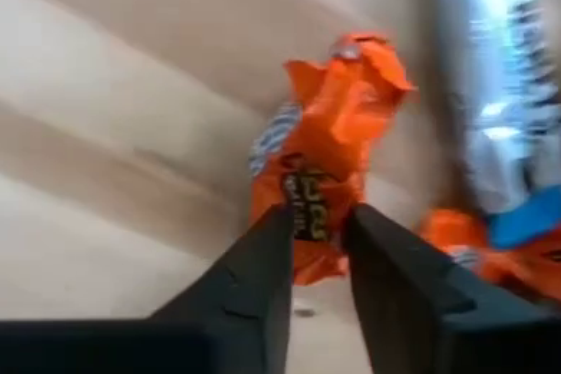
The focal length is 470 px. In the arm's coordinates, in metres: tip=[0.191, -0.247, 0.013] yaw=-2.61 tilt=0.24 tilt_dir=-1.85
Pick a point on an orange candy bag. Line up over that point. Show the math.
Orange candy bag: pixel (310, 151)
Going straight down, the gripper lands at: (325, 223)
Offset right in the image ≈ -0.004 m
Offset up in the image ≈ 0.019 m
Image right, in the arm's axes = (cos(yaw), sin(yaw)) = (cos(-2.61), sin(-2.61)) = (-0.862, -0.507)
Image up, in the arm's axes = (-sin(yaw), cos(yaw)) = (0.507, -0.862)
Move = offset right × image right + offset up × image up = -0.004 × (-0.862, -0.507) + 0.019 × (0.507, -0.862) = (0.013, -0.014) m
New position = tip + move = (0.191, -0.247) + (0.013, -0.014) = (0.204, -0.261) m
Length of the move = √(0.013² + (-0.014)²) = 0.019 m
Lined up before moving (within 0.02 m)? 0.019 < 0.02, so yes
